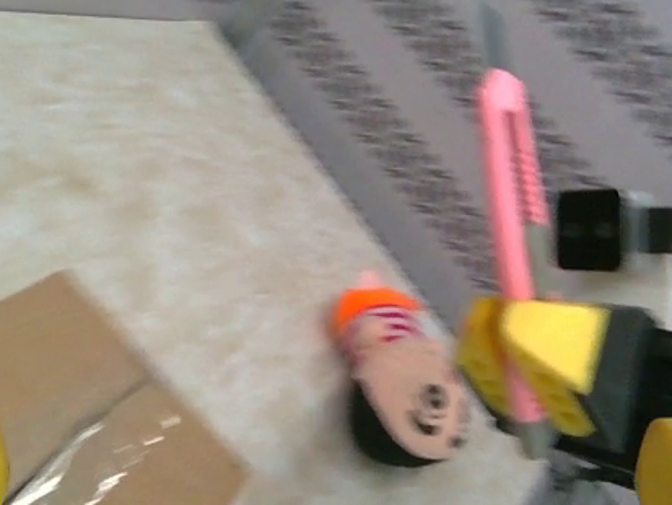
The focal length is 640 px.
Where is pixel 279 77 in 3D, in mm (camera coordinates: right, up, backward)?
(-81, 247, -891)

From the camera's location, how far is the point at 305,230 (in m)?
0.722

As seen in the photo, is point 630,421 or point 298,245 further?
point 298,245

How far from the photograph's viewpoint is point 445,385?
55.6 cm

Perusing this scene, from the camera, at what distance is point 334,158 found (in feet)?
2.864

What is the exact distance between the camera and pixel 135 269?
54.1 cm

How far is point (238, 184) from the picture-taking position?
0.695 m

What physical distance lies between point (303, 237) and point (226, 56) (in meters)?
0.297

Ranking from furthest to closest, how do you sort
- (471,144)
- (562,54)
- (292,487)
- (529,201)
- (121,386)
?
(471,144)
(562,54)
(292,487)
(121,386)
(529,201)

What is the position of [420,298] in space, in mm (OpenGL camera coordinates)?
(103, -56, -794)

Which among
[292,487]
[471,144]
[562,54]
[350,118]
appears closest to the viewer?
[292,487]

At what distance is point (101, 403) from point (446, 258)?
0.596m

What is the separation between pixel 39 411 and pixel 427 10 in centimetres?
65.1

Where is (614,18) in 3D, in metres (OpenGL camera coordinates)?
(0.285, 0.239, -0.647)

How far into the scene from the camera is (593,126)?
686 mm

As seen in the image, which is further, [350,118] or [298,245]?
[350,118]

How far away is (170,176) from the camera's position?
633mm

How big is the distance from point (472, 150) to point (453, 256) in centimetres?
13.5

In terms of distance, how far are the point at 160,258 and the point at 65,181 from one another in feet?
0.345

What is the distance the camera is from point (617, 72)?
658mm

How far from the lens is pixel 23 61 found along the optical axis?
599 mm

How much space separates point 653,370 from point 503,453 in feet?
1.491

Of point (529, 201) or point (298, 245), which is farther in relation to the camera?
point (298, 245)
